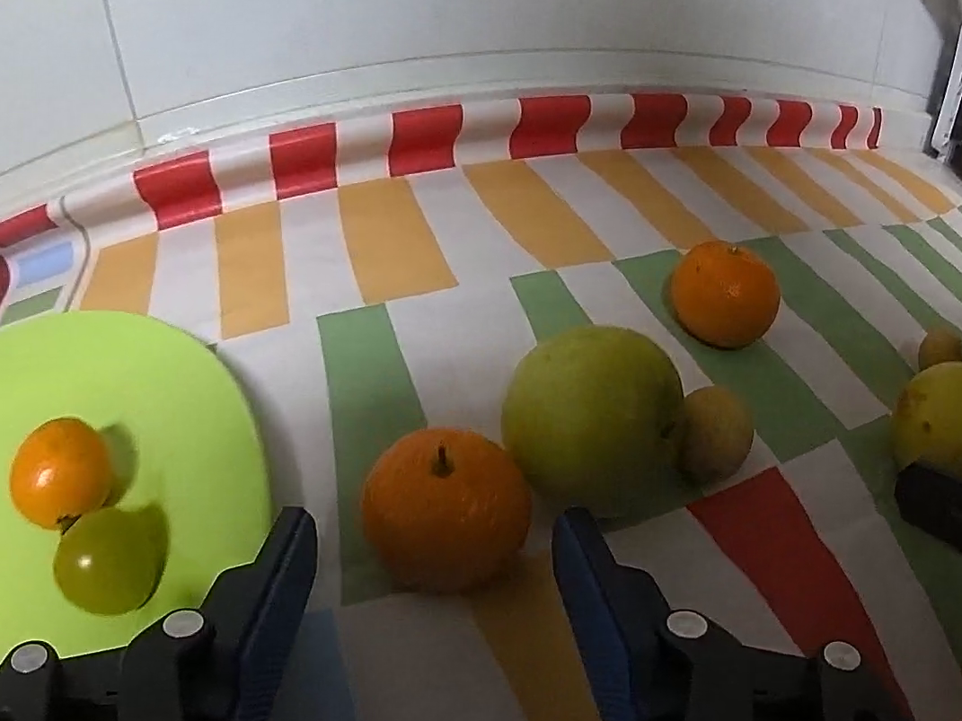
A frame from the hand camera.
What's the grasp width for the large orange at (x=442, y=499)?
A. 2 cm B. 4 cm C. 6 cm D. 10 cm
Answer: B
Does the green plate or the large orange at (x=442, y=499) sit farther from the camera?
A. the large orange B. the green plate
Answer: B
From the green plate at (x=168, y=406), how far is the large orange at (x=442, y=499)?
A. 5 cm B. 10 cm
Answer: B
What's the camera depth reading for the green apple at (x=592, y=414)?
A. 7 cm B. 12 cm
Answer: B
